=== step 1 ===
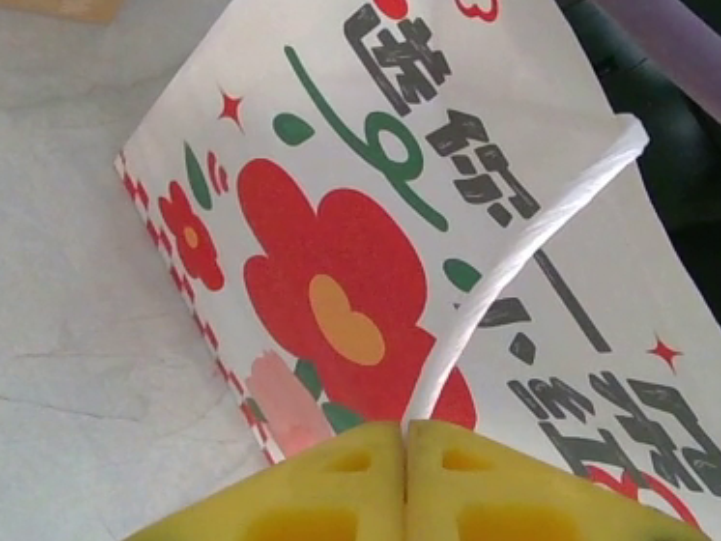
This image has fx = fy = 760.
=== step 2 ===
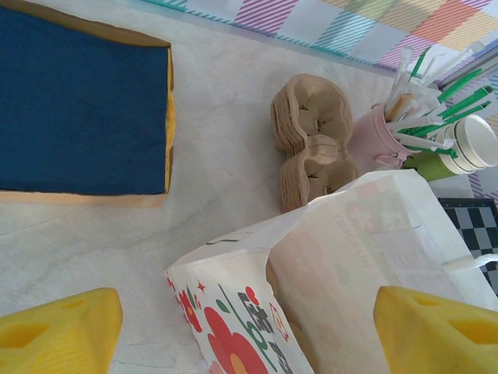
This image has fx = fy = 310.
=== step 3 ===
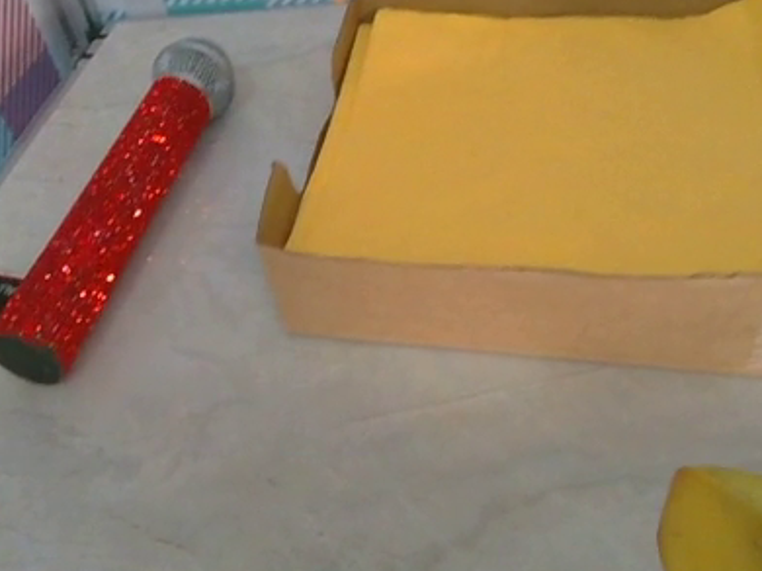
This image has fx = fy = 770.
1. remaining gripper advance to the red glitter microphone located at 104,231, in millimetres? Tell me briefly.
Still 266 mm.
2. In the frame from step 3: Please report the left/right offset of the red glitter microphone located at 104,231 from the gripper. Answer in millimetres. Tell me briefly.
80 mm left, roughly.
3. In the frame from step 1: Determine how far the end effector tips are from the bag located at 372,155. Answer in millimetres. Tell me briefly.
84 mm from the fingertips.
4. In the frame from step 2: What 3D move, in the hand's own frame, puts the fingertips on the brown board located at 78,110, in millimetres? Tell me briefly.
185 mm left, 2 mm up and 274 mm forward.
